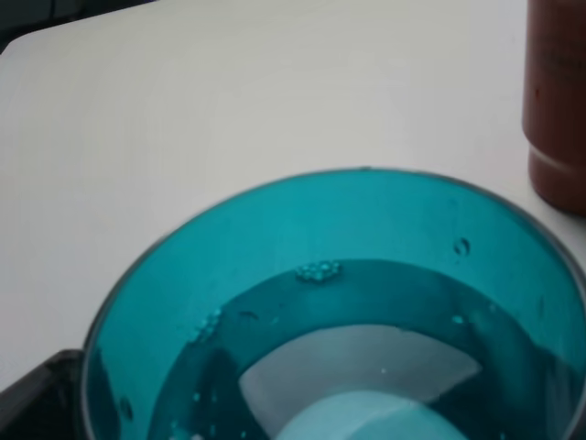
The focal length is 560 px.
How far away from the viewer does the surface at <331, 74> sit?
316 mm

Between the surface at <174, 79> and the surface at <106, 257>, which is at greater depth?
The surface at <174, 79>

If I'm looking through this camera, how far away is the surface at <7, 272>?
243 mm

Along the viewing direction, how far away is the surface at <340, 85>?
304 mm

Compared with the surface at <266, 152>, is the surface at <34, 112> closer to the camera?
No

